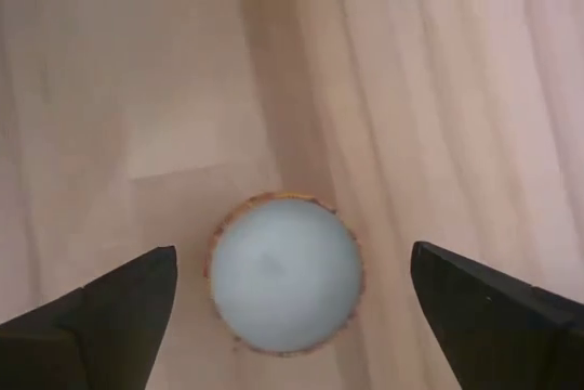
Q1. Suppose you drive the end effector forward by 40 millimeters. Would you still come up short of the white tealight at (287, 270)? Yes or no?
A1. no

